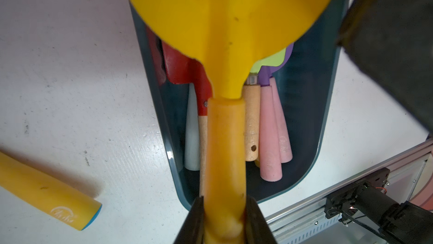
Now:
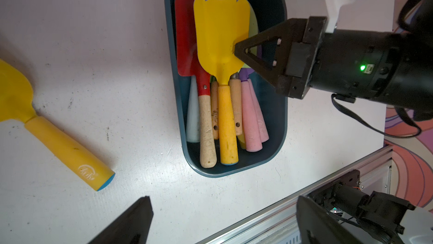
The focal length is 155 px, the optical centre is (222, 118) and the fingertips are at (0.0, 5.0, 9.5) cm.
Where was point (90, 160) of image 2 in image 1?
[66, 198]
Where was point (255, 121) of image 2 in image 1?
[276, 142]
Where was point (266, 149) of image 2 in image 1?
[288, 173]
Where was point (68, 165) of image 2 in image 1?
[38, 207]
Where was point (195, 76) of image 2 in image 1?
[194, 85]
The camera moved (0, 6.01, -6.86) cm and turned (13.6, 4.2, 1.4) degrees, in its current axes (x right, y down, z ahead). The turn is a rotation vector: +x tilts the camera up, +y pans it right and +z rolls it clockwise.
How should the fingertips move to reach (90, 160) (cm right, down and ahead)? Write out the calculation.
In image 1: (66, 198)
Lens distortion: small
Without the rotation = (66, 198) rotated by (-13.6, -4.2, -1.4) degrees = (10, 269)
Disparity in y = 269 - 160 = 109 px
Pixels from centre = 269 - 118 = 151 px
Depth = (focal length × move down - pixels from centre × move ahead) / disparity = (155 × 6.01 - 151 × (-6.86)) / 109 = (931.55 - (-1035.86)) / 109 = 1967.41 / 109 = 18.0 cm
Right of the camera ≈ -15.3 cm
Down from the camera ≈ 4.6 cm
Offset = (right, down, depth) - fingertips = (-15.3, 4.6, 18.0) - (0.0, 5.0, 9.5) = (-15.3, -0.4, 8.5) cm
Is that point where the fingertips would close? no
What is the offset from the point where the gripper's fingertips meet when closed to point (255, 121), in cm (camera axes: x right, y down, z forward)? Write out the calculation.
In image 1: (276, 142)
Lens distortion: small
Without the rotation = (276, 142) rotated by (-13.6, -4.2, -1.4) degrees = (268, 180)
Disparity in y = 180 - 121 = 59 px
Pixels from centre = 180 - 118 = 62 px
Depth = (focal length × move down - pixels from centre × move ahead) / disparity = (155 × 6.01 - 62 × (-6.86)) / 59 = (931.55 - (-425.32)) / 59 = 1356.87 / 59 = 23.0 cm
Right of the camera = (x - centre x) × depth / focal length = (255 - 222) × 23.0 / 155 = 4.9 cm
Down from the camera = (y - centre y) × depth / focal length = (121 - 118) × 23.0 / 155 = 0.4 cm
Offset = (right, down, depth) - fingertips = (4.9, 0.4, 23.0) - (0.0, 5.0, 9.5) = (4.9, -4.6, 13.5) cm
Is that point where the fingertips would close? no
